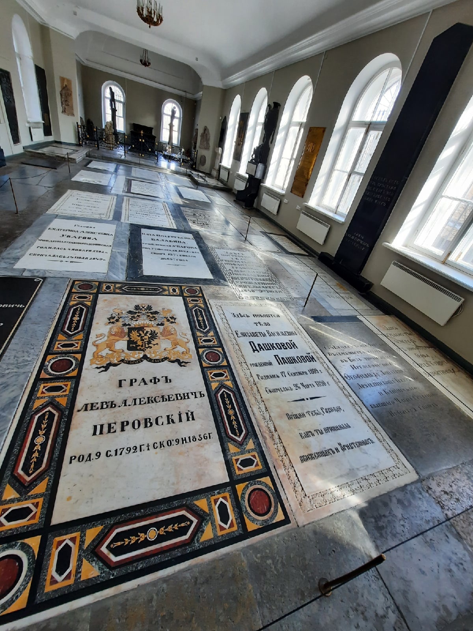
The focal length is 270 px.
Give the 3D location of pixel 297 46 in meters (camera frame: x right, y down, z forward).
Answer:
(1.40, -6.25, 6.17)

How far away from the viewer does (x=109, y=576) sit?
1081 millimetres

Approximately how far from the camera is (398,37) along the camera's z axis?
3949 millimetres

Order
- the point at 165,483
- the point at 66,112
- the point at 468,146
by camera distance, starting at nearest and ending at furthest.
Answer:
the point at 165,483
the point at 468,146
the point at 66,112

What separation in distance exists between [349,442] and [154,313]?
198 centimetres

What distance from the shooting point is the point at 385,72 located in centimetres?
452

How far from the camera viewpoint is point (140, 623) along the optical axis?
3.26 ft

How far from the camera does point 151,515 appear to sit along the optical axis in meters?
1.27

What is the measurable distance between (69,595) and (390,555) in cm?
149

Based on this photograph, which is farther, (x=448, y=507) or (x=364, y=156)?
(x=364, y=156)

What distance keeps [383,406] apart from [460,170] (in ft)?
10.8

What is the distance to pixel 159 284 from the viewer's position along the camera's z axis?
3.10 m

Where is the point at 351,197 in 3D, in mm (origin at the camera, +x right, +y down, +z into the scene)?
(2260, -2323, 5230)

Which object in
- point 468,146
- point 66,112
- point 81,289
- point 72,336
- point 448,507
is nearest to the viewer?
point 448,507

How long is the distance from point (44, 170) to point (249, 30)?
6.73m

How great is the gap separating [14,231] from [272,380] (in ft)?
12.2

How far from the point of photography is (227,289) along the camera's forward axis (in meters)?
3.40

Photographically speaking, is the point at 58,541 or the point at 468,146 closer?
the point at 58,541

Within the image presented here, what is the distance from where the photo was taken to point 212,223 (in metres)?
5.93

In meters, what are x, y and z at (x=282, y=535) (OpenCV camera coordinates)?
(0.23, 1.11, 1.34)

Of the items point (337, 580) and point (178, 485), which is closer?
point (337, 580)

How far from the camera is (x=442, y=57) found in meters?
3.31

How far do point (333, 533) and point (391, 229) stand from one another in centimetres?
410
